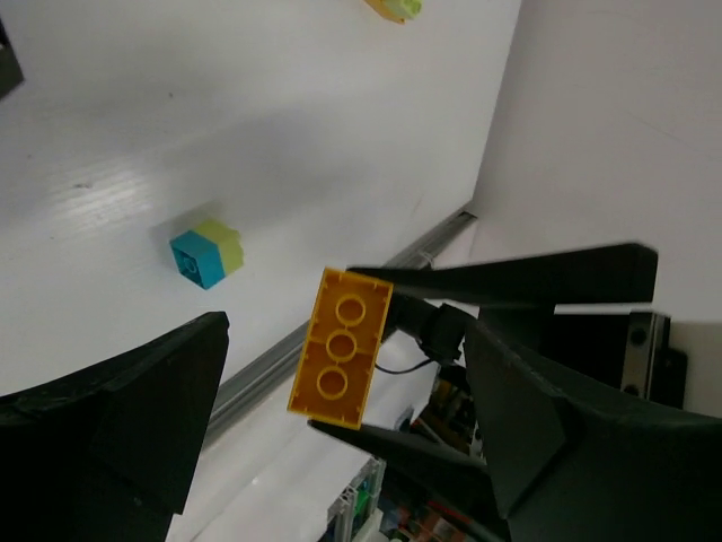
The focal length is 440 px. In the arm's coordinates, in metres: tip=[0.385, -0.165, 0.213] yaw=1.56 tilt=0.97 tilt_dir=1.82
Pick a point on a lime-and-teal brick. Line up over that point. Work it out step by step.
Lime-and-teal brick: pixel (207, 253)
Where the gripper would land: (57, 172)
Gap right in the image ≈ 0.060 m
Gap up in the image ≈ -0.078 m
Image right, in the arm's axes = (cos(yaw), sin(yaw)) = (cos(1.56), sin(1.56)) = (0.011, 1.000)
Image up, in the arm's axes = (-sin(yaw), cos(yaw)) = (-1.000, 0.011)
Move = gap right · image right + gap up · image up = 0.060 · (0.011, 1.000) + (-0.078) · (-1.000, 0.011) = (0.079, 0.059) m
New position = tip + move = (0.385, -0.165) + (0.079, 0.059) = (0.464, -0.106) m
Length of the move = √(0.079² + 0.059²) = 0.099 m
Lined up before moving (within 0.02 m)? 0.099 ≥ 0.02, so no
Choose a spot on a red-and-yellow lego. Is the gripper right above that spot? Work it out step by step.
Red-and-yellow lego: pixel (334, 373)
Where the gripper would land: (57, 172)
Gap right in the image ≈ 0.009 m
Gap up in the image ≈ -0.045 m
Image right, in the arm's axes = (cos(yaw), sin(yaw)) = (cos(1.56), sin(1.56)) = (0.011, 1.000)
Image up, in the arm's axes = (-sin(yaw), cos(yaw)) = (-1.000, 0.011)
Move = gap right · image right + gap up · image up = 0.009 · (0.011, 1.000) + (-0.045) · (-1.000, 0.011) = (0.045, 0.009) m
New position = tip + move = (0.385, -0.165) + (0.045, 0.009) = (0.430, -0.156) m
Length of the move = √(0.045² + 0.009²) = 0.046 m
Lined up (within 0.02 m)? 0.046 ≥ 0.02, so no
